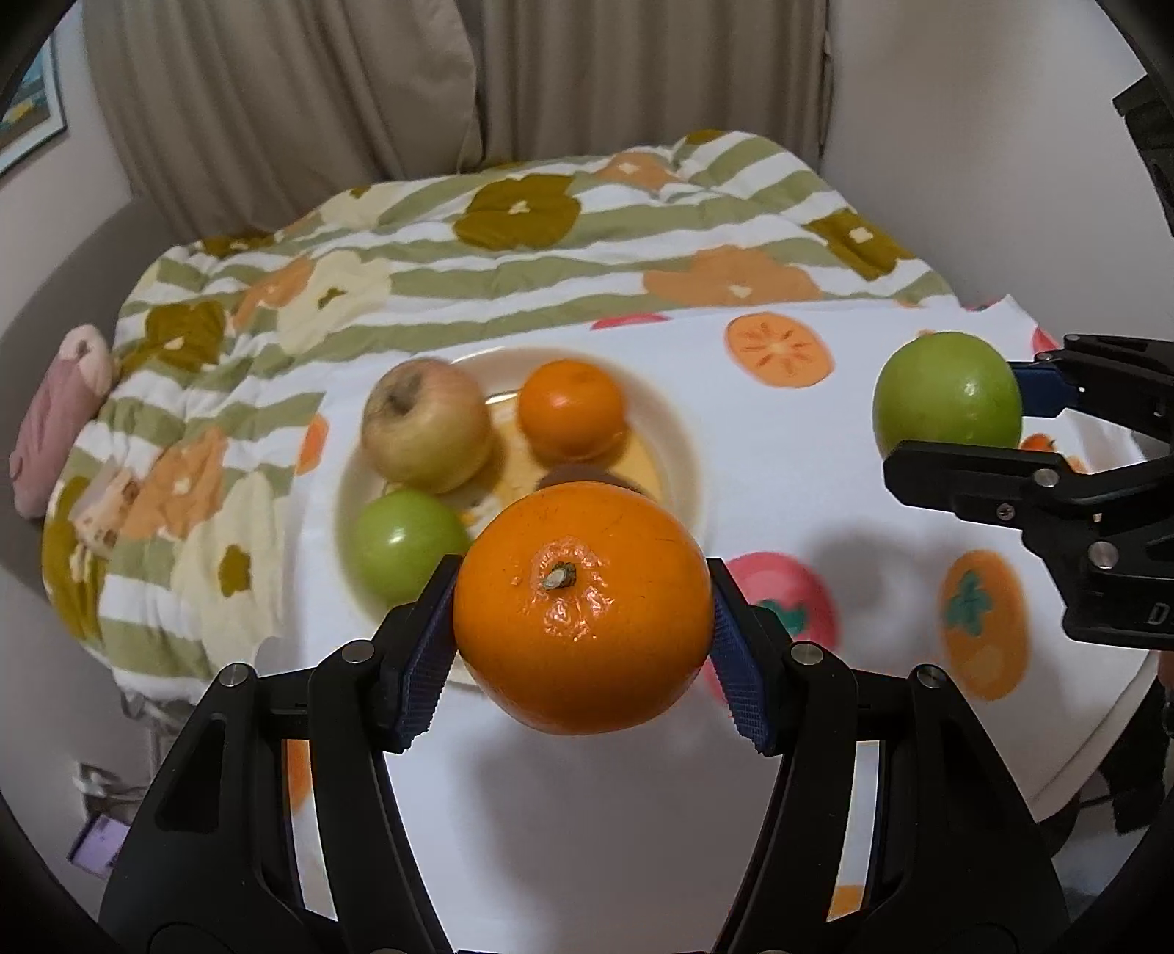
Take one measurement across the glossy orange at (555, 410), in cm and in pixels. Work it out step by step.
Real size ≈ 5.6 cm
Edge pixels: (518, 413), (624, 406)
Apparent size = sqrt((624 - 518)^2 + (413 - 406)^2) = 106 px
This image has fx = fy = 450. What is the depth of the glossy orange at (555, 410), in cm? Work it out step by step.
Depth = focal length * real size / apparent size = 450 * 5.6 / 106 = 23.8 cm
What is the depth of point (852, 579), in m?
0.204
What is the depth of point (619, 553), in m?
0.087
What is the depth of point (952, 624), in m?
0.177
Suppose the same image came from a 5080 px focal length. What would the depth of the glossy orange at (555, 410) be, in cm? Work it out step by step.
Depth = focal length * real size / apparent size = 5080 * 5.6 / 106 = 268.4 cm
